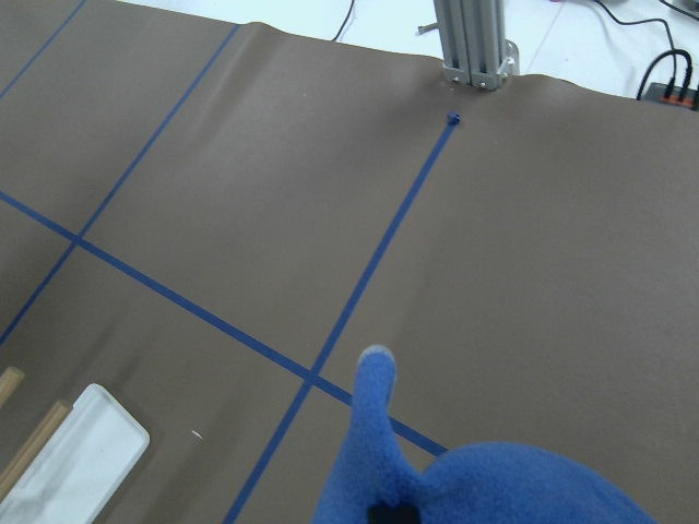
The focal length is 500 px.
Query: Could you figure out which of the spot at (561, 23) and the spot at (474, 122) is farther away?
1: the spot at (561, 23)
2: the spot at (474, 122)
Result: 1: the spot at (561, 23)
Query: Is the spot at (487, 108) in front of the spot at (482, 430), as seen from the camera?
1: No
2: Yes
Result: 1: No
Query: How far is the spot at (520, 350) from where the picture was taken?
1: 2805 millimeters
2: 443 millimeters
3: 820 millimeters
4: 1517 millimeters
Result: 2: 443 millimeters
